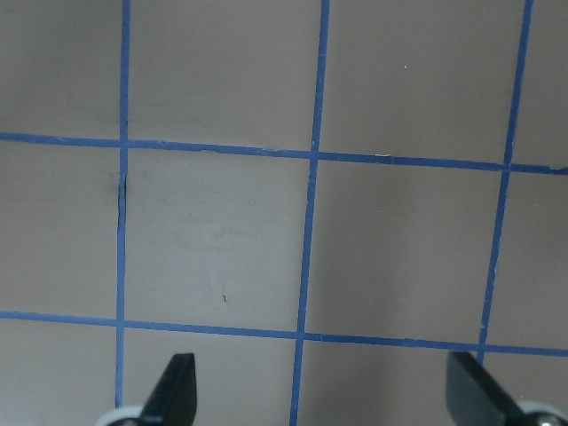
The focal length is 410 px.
Prompt: Give me the range from the camera to the spot at 208,292. Report lengths in centimeters.
Response: 54.0 centimeters.

Prompt: Need the camera-distance difference: the spot at 234,82 minus the spot at 493,386. Report lengths in centimeters.
Response: 38.6 centimeters.

Prompt: How much farther than the spot at 178,381 is the spot at 130,108 from the camera (centimeters)?
Response: 38.6 centimeters.

Prompt: From the camera, how far is the spot at 412,407 (centimeters)?
Response: 55.6 centimeters.

Prompt: Camera distance of the spot at 216,209 (centimeters)?
Response: 52.6 centimeters.

